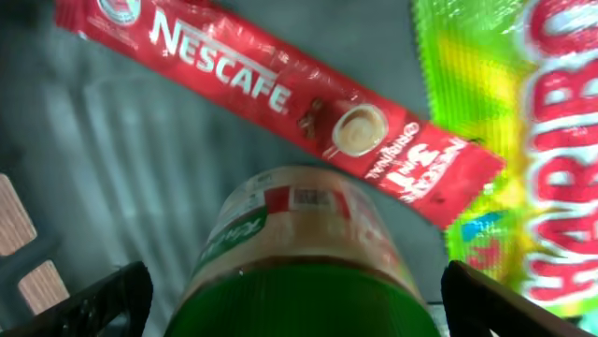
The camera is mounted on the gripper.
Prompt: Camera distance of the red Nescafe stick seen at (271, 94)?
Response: It's about 0.104 meters away.

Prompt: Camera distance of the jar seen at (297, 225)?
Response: It's about 0.074 meters away.

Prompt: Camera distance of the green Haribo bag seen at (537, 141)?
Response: It's about 0.096 meters away.

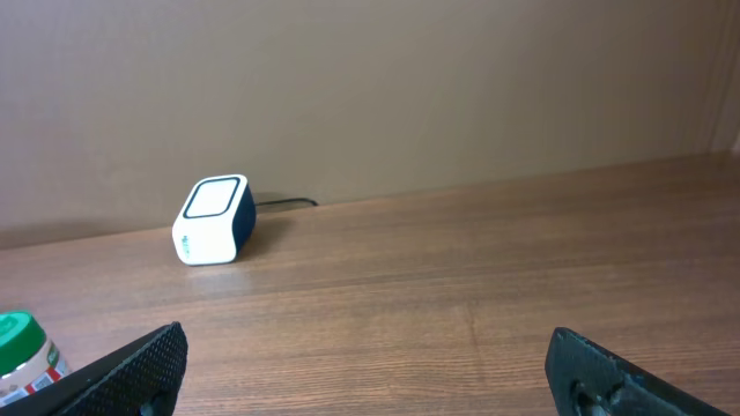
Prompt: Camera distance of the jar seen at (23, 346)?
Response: It's about 0.304 meters away.

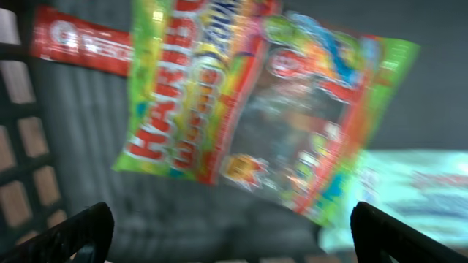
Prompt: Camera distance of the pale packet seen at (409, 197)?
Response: It's about 0.176 meters away.

